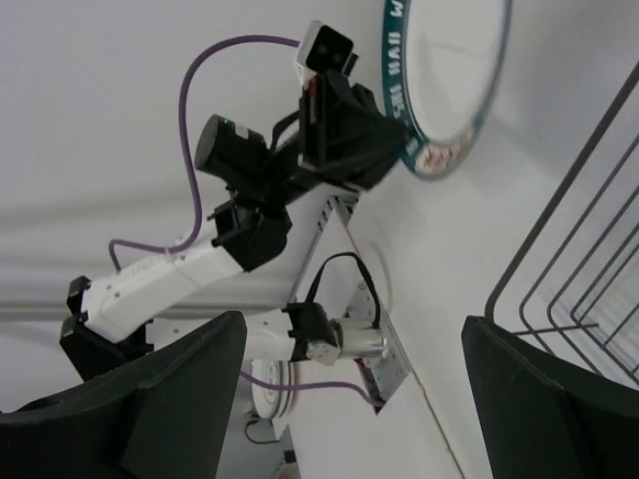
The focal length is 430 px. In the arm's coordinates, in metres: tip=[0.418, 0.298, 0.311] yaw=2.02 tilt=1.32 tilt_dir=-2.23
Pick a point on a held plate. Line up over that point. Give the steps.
Held plate: pixel (445, 69)
Spot straight below the gripper: right of the image
Error right in the image ≈ -0.055 m
Error up in the image ≈ 0.166 m
Image right, in the arm's axes = (cos(yaw), sin(yaw)) = (cos(2.02), sin(2.02)) = (-0.434, 0.901)
Image up, in the arm's axes = (-sin(yaw), cos(yaw)) = (-0.901, -0.434)
Move = error right * image right + error up * image up = -0.055 * (-0.434, 0.901) + 0.166 * (-0.901, -0.434) = (-0.126, -0.122) m
Target = tip + move = (0.418, 0.298) + (-0.126, -0.122) = (0.292, 0.176) m
Distance to move = sqrt((-0.126)^2 + (-0.122)^2) = 0.175 m
Already lined up (within 0.02 m)? 0.175 >= 0.02, so no
